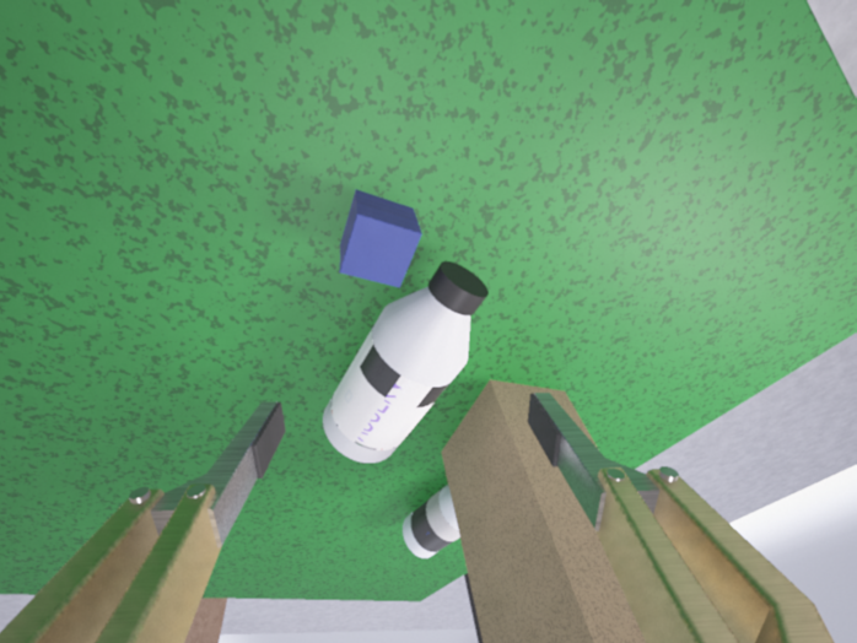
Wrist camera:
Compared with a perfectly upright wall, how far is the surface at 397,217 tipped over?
about 0°
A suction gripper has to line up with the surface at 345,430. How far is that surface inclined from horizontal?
about 44°
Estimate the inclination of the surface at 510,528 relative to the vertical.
about 0°
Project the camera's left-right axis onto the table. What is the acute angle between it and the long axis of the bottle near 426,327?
about 60°
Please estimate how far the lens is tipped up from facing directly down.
about 40°
